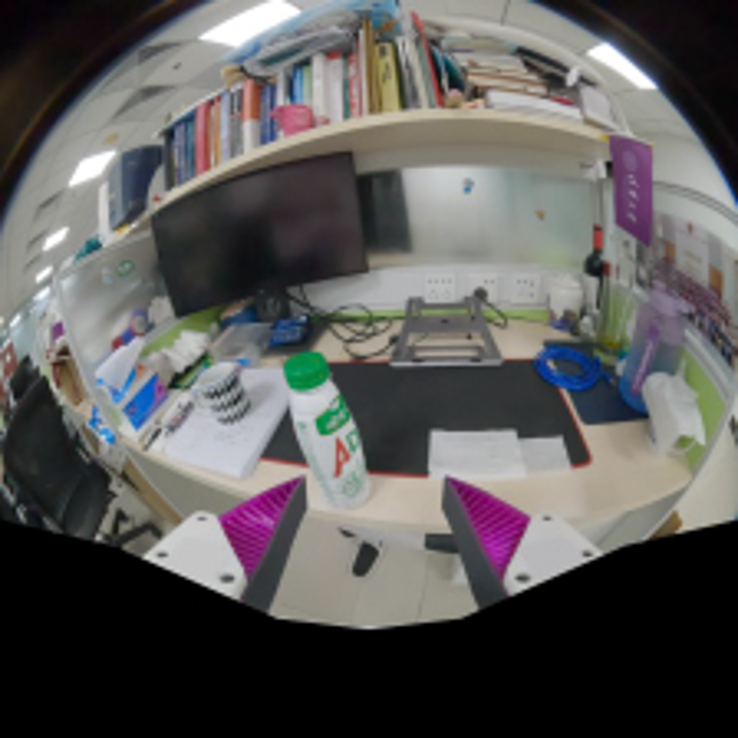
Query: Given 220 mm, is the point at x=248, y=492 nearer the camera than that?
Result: no
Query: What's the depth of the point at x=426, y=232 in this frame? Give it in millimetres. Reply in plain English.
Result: In camera coordinates, the point at x=426, y=232 has a depth of 671 mm.
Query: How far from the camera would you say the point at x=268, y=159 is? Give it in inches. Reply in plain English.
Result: The point at x=268, y=159 has a depth from the camera of 17.8 in.
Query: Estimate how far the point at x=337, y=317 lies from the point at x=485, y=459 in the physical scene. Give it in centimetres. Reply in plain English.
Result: The real-world distance between the point at x=485, y=459 and the point at x=337, y=317 is approximately 59.8 cm.
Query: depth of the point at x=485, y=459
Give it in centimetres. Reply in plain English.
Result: The camera sees the point at x=485, y=459 at a depth of 35.6 cm.
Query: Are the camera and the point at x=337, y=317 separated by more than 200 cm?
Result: no
